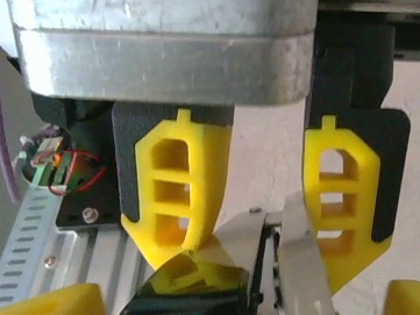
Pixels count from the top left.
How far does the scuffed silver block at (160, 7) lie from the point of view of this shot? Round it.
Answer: Somewhere near 6 cm.
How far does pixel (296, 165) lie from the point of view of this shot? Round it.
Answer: Somewhere near 40 cm.
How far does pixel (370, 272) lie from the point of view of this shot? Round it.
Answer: Somewhere near 33 cm.
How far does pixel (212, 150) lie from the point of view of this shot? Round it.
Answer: Somewhere near 13 cm.
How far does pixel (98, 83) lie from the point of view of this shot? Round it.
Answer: Somewhere near 6 cm.
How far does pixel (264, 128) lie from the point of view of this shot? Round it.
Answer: Somewhere near 44 cm.
